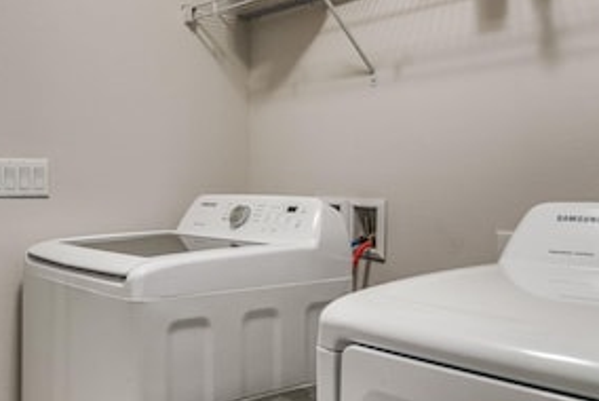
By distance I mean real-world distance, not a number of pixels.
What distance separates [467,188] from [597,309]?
2.89 feet

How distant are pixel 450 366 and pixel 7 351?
140 centimetres

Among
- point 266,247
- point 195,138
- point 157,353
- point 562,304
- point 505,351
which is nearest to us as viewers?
point 505,351

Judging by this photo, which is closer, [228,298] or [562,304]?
[562,304]

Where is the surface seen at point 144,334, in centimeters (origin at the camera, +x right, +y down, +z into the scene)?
(-31, 27, 122)

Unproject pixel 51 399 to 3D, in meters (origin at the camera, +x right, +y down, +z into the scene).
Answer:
(-0.62, 0.50, 1.50)

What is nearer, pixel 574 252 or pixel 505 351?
pixel 505 351

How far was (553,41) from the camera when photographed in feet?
5.28

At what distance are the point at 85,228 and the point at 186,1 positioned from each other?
0.87 m

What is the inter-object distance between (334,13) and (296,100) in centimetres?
37

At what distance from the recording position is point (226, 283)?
138cm

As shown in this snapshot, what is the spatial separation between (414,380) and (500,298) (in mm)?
229

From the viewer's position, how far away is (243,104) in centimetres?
236

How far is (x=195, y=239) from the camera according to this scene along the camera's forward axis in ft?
6.15

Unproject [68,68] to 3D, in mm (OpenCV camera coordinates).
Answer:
(-703, -399, 1847)

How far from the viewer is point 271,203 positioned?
5.87 feet

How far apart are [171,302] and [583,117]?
1029 millimetres

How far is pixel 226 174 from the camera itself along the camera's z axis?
2289 mm

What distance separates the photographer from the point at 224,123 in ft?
7.49

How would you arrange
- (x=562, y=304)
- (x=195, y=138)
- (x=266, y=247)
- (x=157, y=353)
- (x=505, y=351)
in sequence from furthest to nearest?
(x=195, y=138) > (x=266, y=247) > (x=157, y=353) > (x=562, y=304) > (x=505, y=351)

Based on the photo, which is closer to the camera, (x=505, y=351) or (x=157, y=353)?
(x=505, y=351)

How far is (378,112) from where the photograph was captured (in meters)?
1.95

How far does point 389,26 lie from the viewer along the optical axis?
1.94 m
